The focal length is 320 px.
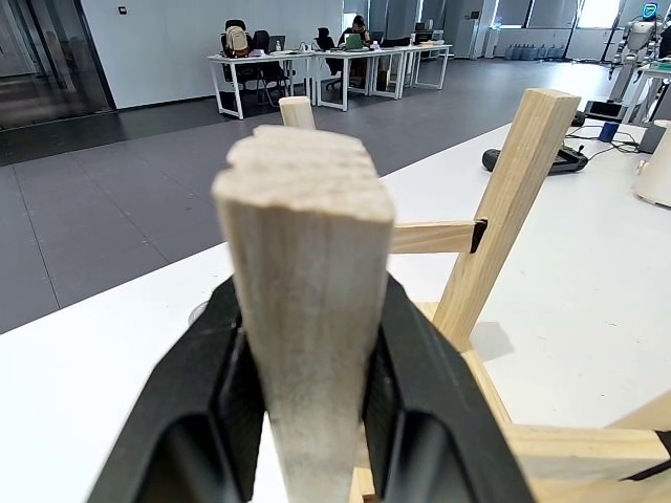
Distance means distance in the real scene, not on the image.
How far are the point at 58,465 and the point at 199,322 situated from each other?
0.261m

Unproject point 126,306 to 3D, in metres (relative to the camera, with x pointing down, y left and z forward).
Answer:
(0.050, 0.224, 0.351)

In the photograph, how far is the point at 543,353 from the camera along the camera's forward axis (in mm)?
298

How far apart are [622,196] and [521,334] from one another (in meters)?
0.455

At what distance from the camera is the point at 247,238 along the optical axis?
2.01 inches

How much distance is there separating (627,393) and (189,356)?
1.162 feet

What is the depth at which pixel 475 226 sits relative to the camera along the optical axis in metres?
0.206

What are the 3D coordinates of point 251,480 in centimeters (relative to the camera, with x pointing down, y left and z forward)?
(4.5, 1.6, 6.6)

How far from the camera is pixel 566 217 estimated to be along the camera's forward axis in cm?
50.8

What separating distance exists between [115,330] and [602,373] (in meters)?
0.460

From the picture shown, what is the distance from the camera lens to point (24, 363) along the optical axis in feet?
0.959

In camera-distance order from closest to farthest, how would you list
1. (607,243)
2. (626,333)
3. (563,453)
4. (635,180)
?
(563,453) → (626,333) → (607,243) → (635,180)

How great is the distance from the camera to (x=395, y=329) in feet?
0.205

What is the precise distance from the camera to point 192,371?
0.056 metres

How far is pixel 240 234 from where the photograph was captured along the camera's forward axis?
5.1cm

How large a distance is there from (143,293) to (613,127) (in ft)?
3.616

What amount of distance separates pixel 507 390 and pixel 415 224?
17.4 cm

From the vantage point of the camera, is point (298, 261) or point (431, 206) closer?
point (298, 261)

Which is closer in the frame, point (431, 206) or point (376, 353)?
point (376, 353)

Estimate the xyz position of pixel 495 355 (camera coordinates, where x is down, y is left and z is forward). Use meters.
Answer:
(0.088, -0.155, 0.297)

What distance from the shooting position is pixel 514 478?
46 mm

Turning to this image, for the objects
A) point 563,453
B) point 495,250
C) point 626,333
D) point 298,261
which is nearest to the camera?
point 298,261

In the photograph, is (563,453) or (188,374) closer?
(188,374)
